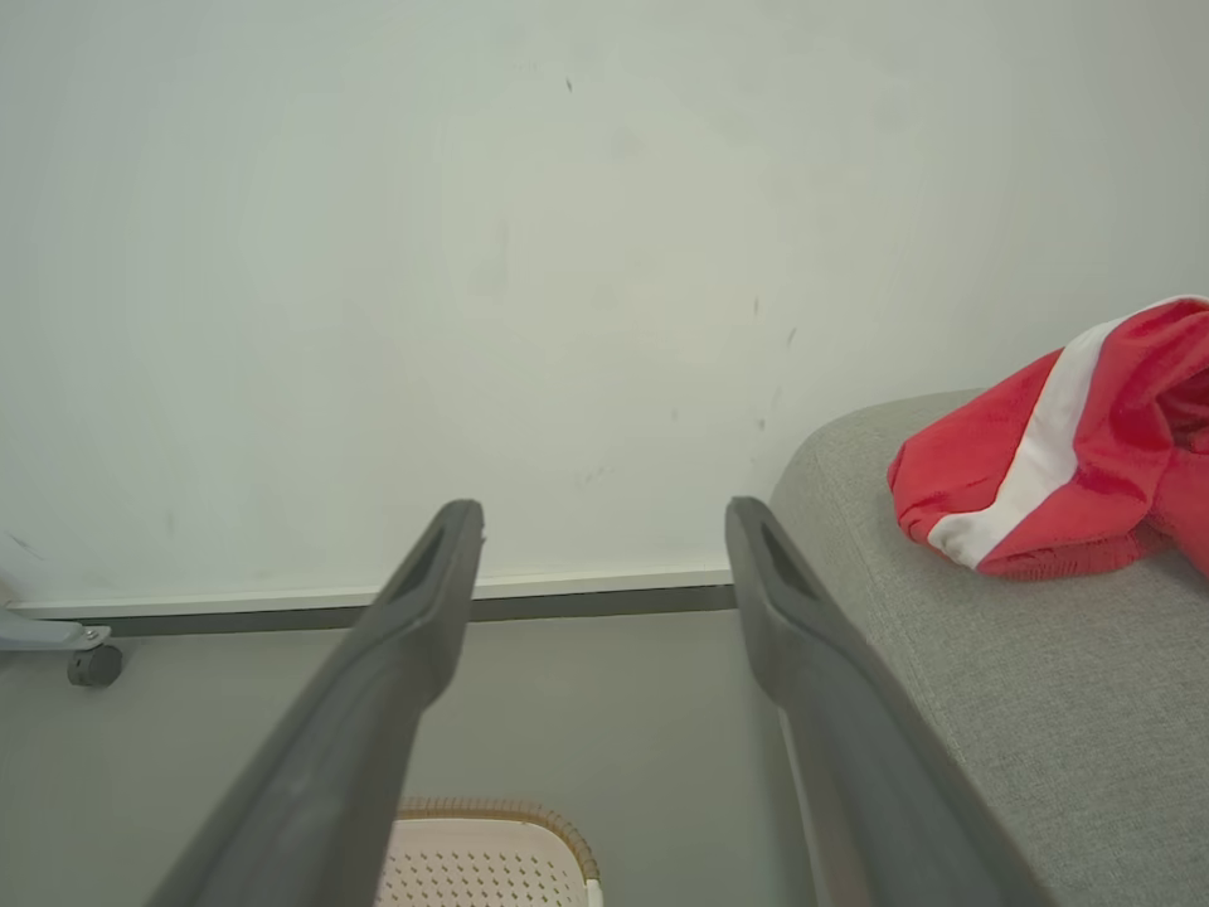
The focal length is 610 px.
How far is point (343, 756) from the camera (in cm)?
6.6
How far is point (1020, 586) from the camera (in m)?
0.28
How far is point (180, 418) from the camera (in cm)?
69.3
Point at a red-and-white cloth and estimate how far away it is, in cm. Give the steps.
Pixel: (1131, 451)
Endpoints: (1154, 549), (1194, 298)
Apparent size = √((1194 − 1154)² + (549 − 298)²) = 254 px
True size ≈ 11.4 cm
Depth = focal length × true size / apparent size = 610 × 11.4 / 254 = 27.4 cm
